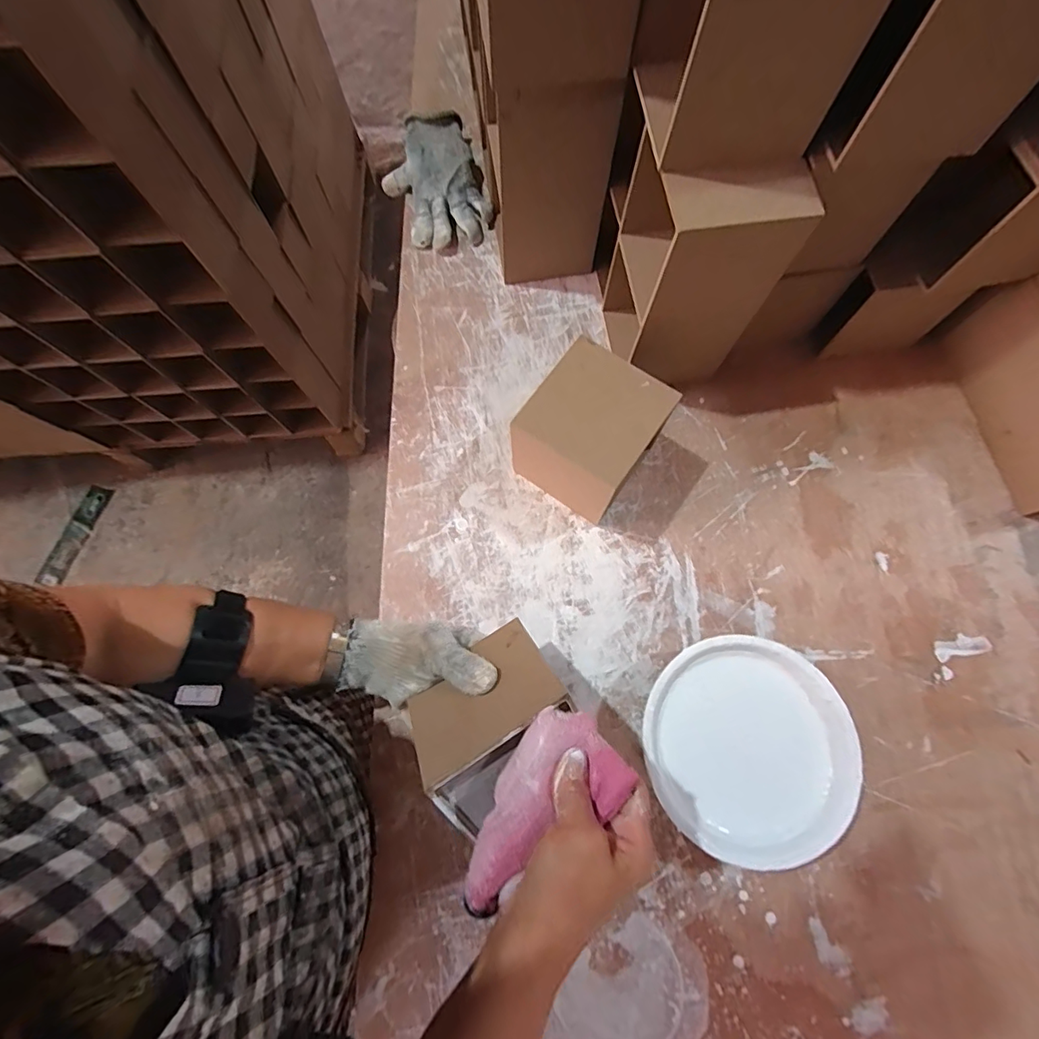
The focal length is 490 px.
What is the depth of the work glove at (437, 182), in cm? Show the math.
Opposite edges: (439, 113), (439, 252)
Physical size ~ 17.6 cm
Size in the image = 252 - 113 = 139 px
Distance from the camera = focal length * physical size / size in the image = 490 * 17.6 / 139 = 62.0 cm
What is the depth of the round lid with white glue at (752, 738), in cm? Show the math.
Opposite edges: (755, 636), (755, 871)
Physical size ~ 20.6 cm
Size in the image = 871 - 636 = 235 px
Distance from the camera = focal length * physical size / size in the image = 490 * 20.6 / 235 = 43.0 cm
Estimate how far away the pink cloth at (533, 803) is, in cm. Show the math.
Opposite edges: (465, 908), (635, 771)
Physical size ~ 13.1 cm
Size in the image = sqrt((635 - 465)**2 + (908 - 771)**2) = 218 px
Distance from the camera = focal length * physical size / size in the image = 490 * 13.1 / 218 = 29.4 cm
